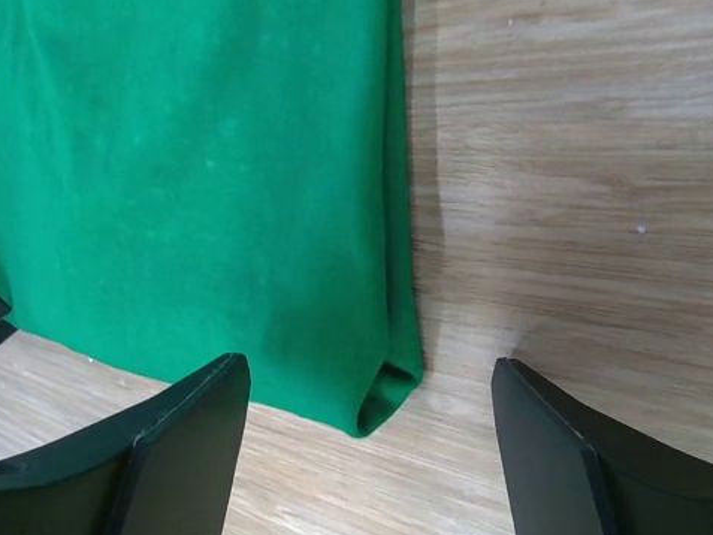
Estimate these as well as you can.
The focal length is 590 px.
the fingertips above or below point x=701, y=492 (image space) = Above.
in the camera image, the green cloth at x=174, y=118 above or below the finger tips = Above.
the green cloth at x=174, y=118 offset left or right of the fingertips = Left by 60 mm.
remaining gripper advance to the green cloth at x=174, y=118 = 76 mm.
